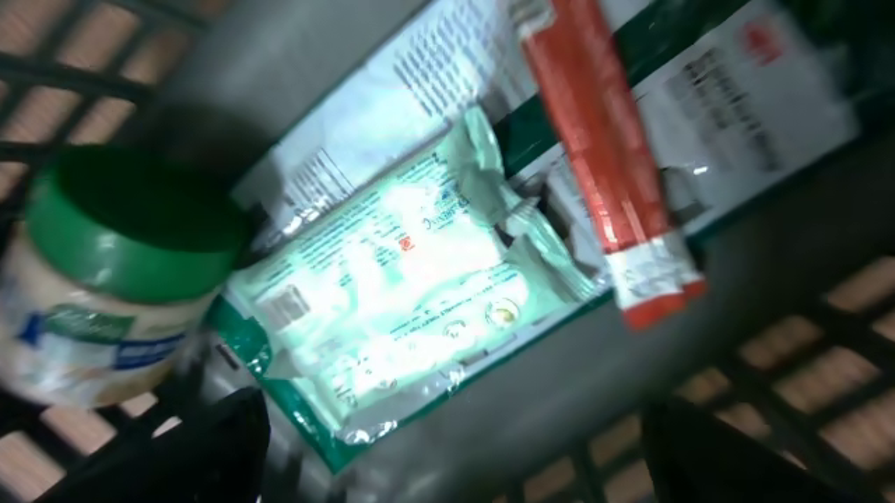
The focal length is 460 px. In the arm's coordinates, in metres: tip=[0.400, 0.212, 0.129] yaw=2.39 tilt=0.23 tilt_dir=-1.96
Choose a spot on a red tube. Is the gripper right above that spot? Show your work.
Red tube: at (602, 154)
Where the gripper would land: (465, 290)
Error right in the picture ≈ 0.048 m
Error up in the picture ≈ 0.051 m
Picture right, in the arm's axes = (cos(yaw), sin(yaw)) = (cos(2.39), sin(2.39)) = (-0.731, 0.683)
Picture up, in the arm's axes = (-sin(yaw), cos(yaw)) = (-0.683, -0.731)
Move = error right × picture right + error up × picture up = 0.048 × (-0.731, 0.683) + 0.051 × (-0.683, -0.731) = (-0.070, -0.004) m
Target = tip + move = (0.400, 0.212) + (-0.070, -0.004) = (0.330, 0.208) m
Distance to move = √((-0.070)² + (-0.004)²) = 0.070 m
Lined up (within 0.02 m)? 0.070 ≥ 0.02, so no
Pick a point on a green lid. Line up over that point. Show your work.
Green lid: at (119, 280)
Where the gripper would land: (465, 290)
Error right in the picture ≈ -0.111 m
Error up in the picture ≈ 0.010 m
Picture right, in the arm's axes = (cos(yaw), sin(yaw)) = (cos(2.39), sin(2.39)) = (-0.731, 0.683)
Picture up, in the arm's axes = (-sin(yaw), cos(yaw)) = (-0.683, -0.731)
Move = error right × picture right + error up × picture up = -0.111 × (-0.731, 0.683) + 0.010 × (-0.683, -0.731) = (0.074, -0.083) m
Target = tip + move = (0.400, 0.212) + (0.074, -0.083) = (0.474, 0.129) m
Distance to move = √(0.074² + (-0.083)²) = 0.111 m
Lined up to begin with (within 0.02 m)? 0.111 ≥ 0.02, so no
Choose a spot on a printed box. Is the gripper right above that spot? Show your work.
Printed box: at (727, 98)
Where the gripper would land: (465, 290)
Error right in the picture ≈ 0.091 m
Error up in the picture ≈ 0.071 m
Picture right, in the arm's axes = (cos(yaw), sin(yaw)) = (cos(2.39), sin(2.39)) = (-0.731, 0.683)
Picture up, in the arm's axes = (-sin(yaw), cos(yaw)) = (-0.683, -0.731)
Move = error right × picture right + error up × picture up = 0.091 × (-0.731, 0.683) + 0.071 × (-0.683, -0.731) = (-0.115, 0.010) m
Target = tip + move = (0.400, 0.212) + (-0.115, 0.010) = (0.285, 0.222) m
Distance to move = √((-0.115)² + 0.010²) = 0.115 m
Lined up (within 0.02 m)? 0.115 ≥ 0.02, so no
